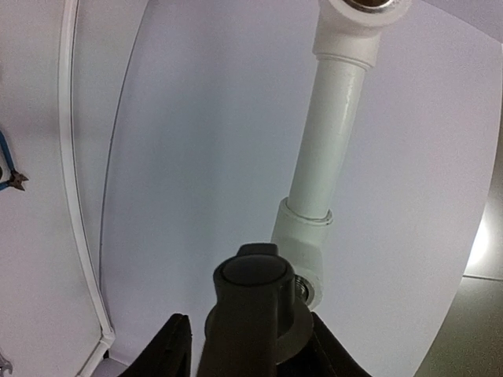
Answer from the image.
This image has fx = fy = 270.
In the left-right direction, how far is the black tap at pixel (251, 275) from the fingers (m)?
0.002 m to the right

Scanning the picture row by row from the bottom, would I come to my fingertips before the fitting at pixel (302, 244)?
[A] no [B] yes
B

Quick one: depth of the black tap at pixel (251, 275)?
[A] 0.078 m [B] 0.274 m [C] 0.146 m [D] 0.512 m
A

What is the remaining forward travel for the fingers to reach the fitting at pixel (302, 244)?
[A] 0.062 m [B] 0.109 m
A

